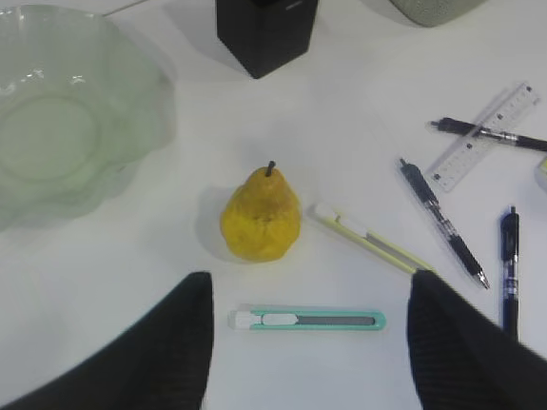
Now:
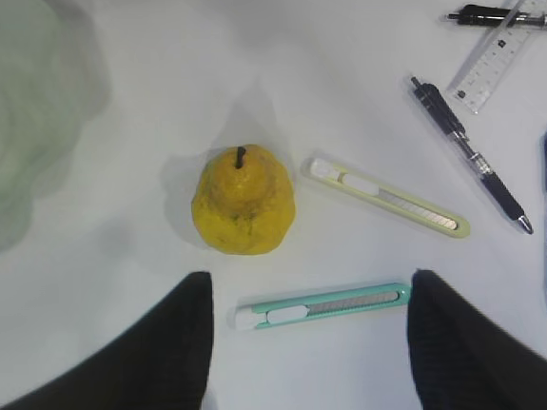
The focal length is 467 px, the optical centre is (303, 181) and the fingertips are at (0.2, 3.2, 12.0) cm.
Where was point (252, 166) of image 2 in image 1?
[277, 179]
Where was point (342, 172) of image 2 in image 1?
[340, 215]
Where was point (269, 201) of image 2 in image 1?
[283, 212]
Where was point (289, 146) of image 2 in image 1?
[300, 193]
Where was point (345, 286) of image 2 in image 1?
[331, 308]
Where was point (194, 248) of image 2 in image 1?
[211, 256]
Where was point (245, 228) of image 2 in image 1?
[262, 228]
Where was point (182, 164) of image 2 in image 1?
[215, 192]
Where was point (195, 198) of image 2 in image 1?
[225, 209]
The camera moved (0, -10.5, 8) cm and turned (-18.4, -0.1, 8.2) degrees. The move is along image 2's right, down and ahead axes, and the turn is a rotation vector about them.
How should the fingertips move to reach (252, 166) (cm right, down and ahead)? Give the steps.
In image 1: (277, 179)
Lens distortion: small
Without the rotation = (277, 179) rotated by (18.4, 0.1, -8.2) degrees = (265, 28)
Disparity in y = 28 - 166 = -138 px
Pixels from centre = 28 - 181 = -153 px
Depth = (focal length × move down - pixels from centre × move ahead) / disparity = (467 × (-10.5) - (-153) × 8) / (-138) = (-4903.5 - (-1224)) / (-138) = -3679.5 / (-138) = 26.7 cm
Right of the camera = (x - centre x) × depth / focal length = (252 - 303) × 26.7 / 467 = -2.9 cm
Down from the camera = (y - centre y) × depth / focal length = (166 - 181) × 26.7 / 467 = -0.9 cm
From the fingertips = (right, down, depth) - fingertips = (-2.9, -0.9, 26.7) - (0.2, 3.2, 12.0) = (-3.1, -4.1, 14.7) cm
Between the fingers? no
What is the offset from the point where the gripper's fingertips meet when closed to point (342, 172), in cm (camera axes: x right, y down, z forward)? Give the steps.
In image 1: (340, 215)
Lens distortion: small
Without the rotation = (340, 215) rotated by (18.4, 0.1, -8.2) degrees = (336, 57)
Disparity in y = 57 - 172 = -115 px
Pixels from centre = 57 - 181 = -124 px
Depth = (focal length × move down - pixels from centre × move ahead) / disparity = (467 × (-10.5) - (-124) × 8) / (-115) = (-4903.5 - (-992)) / (-115) = -3911.5 / (-115) = 34.0 cm
Right of the camera = (x - centre x) × depth / focal length = (342 - 303) × 34.0 / 467 = 2.8 cm
Down from the camera = (y - centre y) × depth / focal length = (172 - 181) × 34.0 / 467 = -0.7 cm
From the fingertips = (right, down, depth) - fingertips = (2.8, -0.7, 34.0) - (0.2, 3.2, 12.0) = (2.6, -3.9, 22.0) cm
Between the fingers? no
